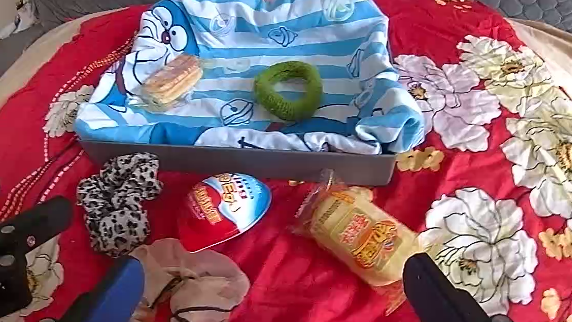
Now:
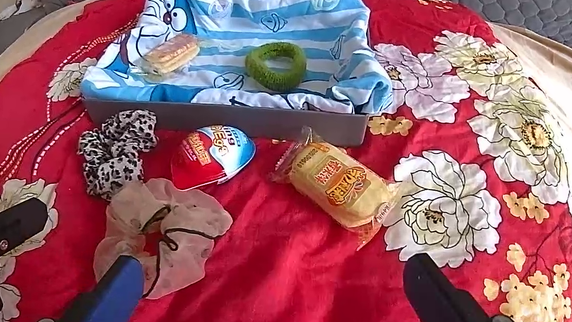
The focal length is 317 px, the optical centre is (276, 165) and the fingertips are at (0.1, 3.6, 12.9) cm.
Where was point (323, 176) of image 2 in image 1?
[349, 234]
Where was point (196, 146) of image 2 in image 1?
[203, 203]
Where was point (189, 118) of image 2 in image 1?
[194, 162]
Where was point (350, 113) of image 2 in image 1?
[376, 154]
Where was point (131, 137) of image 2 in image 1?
[131, 187]
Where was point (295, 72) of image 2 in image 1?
[310, 99]
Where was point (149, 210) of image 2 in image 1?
[157, 285]
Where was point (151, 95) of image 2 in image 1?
[150, 135]
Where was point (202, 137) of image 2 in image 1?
[210, 191]
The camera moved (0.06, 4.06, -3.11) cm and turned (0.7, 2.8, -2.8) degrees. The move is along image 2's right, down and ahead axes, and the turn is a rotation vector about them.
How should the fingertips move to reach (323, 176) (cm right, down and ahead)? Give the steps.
Match in image 1: (349, 234)
Lens distortion: small
Corrected for the turn = (349, 234) rotated by (-0.7, -2.8, 2.8) degrees = (330, 240)
Shift in y = 240 - 176 = 64 px
Pixels from centre = 240 - 165 = 75 px
Depth = (focal length * move down - pixels from centre * move ahead) / shift = (317 * 4.06 - 75 * (-3.11)) / 64 = (1287.02 - (-233.25)) / 64 = 1520.27 / 64 = 23.8 cm
Right of the camera = (x - centre x) * depth / focal length = (323 - 276) * 23.8 / 317 = 3.5 cm
Down from the camera = (y - centre y) * depth / focal length = (176 - 165) * 23.8 / 317 = 0.8 cm
Offset = (right, down, depth) - fingertips = (3.5, 0.8, 23.8) - (0.1, 3.6, 12.9) = (3.4, -2.8, 10.9) cm
Between the fingers? no
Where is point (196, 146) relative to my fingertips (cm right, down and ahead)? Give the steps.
Match in image 1: (203, 203)
Lens distortion: small
Corrected for the turn = (203, 203) rotated by (-0.7, -2.8, 2.8) degrees = (184, 203)
Shift in y = 203 - 146 = 57 px
Pixels from centre = 203 - 165 = 38 px
Depth = (focal length * move down - pixels from centre * move ahead) / shift = (317 * 4.06 - 38 * (-3.11)) / 57 = (1287.02 - (-118.18)) / 57 = 1405.2 / 57 = 24.7 cm
Right of the camera: about -6.4 cm
Down from the camera: about -1.5 cm
Offset = (right, down, depth) - fingertips = (-6.4, -1.5, 24.7) - (0.1, 3.6, 12.9) = (-6.5, -5.1, 11.8) cm
Between the fingers? no
